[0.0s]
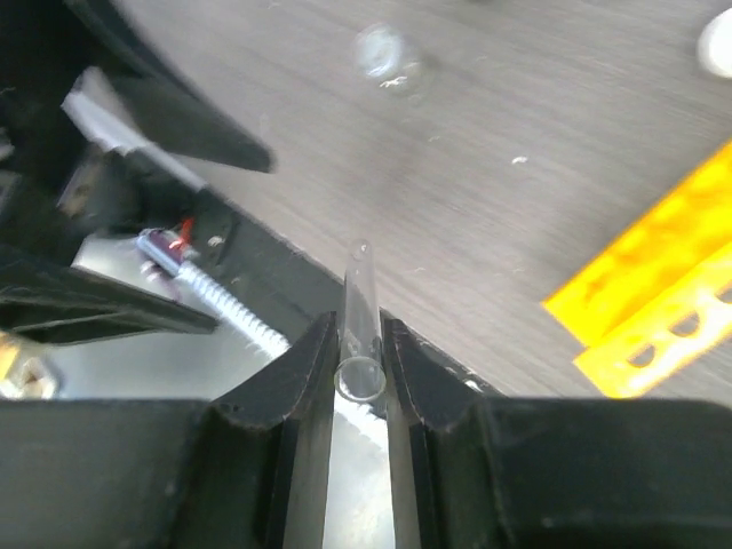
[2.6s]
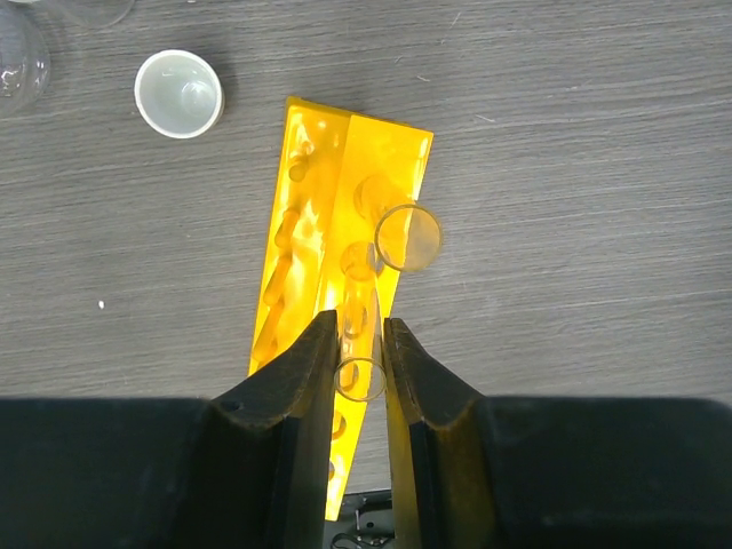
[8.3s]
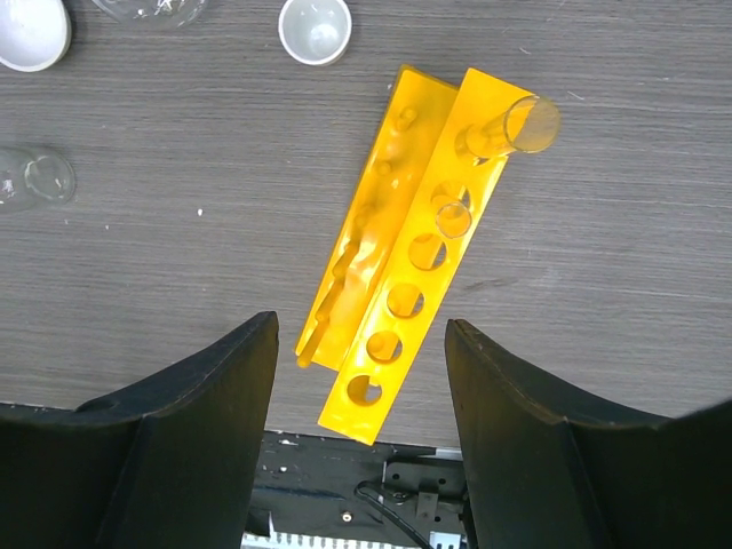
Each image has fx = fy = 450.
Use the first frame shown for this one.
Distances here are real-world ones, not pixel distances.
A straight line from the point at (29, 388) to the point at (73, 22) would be 83 cm long.
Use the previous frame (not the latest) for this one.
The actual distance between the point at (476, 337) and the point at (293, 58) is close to 23 cm.
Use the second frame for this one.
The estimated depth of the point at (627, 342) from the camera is 35 cm.
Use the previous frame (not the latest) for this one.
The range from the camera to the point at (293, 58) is 27 cm.
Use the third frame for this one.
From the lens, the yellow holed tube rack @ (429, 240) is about 25 cm away.
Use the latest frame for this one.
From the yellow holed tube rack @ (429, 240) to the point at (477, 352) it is 15 cm.
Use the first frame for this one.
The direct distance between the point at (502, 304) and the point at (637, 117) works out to 19 cm.
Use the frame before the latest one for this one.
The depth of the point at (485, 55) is 28 cm.
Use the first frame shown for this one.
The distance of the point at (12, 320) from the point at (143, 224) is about 34 cm.
